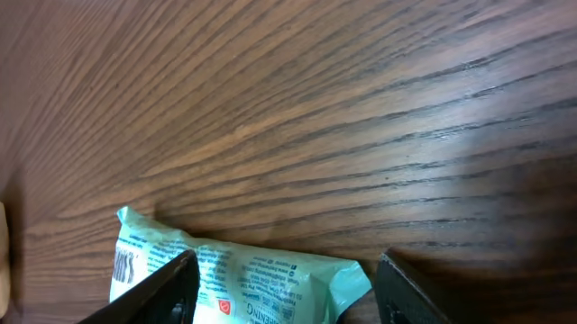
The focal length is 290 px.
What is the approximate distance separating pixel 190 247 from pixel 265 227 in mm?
35

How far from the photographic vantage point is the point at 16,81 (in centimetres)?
31.8

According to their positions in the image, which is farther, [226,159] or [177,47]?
[177,47]

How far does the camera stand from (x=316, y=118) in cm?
11.5

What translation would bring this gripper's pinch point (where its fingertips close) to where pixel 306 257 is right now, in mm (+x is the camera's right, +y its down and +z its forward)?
(8, 1, 13)

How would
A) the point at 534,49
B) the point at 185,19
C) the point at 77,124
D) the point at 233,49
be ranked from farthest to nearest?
1. the point at 77,124
2. the point at 185,19
3. the point at 233,49
4. the point at 534,49

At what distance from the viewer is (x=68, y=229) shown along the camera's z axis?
24.0 centimetres

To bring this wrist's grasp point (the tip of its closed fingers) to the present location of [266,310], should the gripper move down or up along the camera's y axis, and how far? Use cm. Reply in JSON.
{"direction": "down", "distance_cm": 1.8}

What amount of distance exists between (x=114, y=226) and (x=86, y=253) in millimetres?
50

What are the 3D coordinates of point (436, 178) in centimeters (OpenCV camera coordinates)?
(4.7, 0.6, 9.1)

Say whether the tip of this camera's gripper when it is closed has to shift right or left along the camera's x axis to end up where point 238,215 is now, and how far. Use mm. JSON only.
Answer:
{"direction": "left", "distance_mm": 22}

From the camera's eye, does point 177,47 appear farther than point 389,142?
Yes

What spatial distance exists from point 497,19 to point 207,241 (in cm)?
13.5

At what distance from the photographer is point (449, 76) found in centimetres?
9.0

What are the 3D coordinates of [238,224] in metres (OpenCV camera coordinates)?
(-0.022, 0.030, 0.136)

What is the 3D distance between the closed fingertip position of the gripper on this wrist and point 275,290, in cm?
1.3

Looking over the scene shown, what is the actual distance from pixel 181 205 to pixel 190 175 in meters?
0.018

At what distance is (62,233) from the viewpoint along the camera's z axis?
0.246 m

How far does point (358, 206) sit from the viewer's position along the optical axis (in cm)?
10.5

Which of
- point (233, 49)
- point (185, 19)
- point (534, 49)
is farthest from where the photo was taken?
point (185, 19)

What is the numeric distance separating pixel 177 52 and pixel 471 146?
0.495 ft

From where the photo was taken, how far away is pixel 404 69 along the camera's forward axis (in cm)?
9.7

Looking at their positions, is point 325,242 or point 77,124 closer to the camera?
point 325,242

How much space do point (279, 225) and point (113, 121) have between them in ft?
0.496

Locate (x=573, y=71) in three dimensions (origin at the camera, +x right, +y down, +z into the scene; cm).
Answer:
(7.4, -2.3, 7.4)

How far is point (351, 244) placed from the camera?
0.348ft

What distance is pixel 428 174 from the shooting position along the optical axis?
92mm
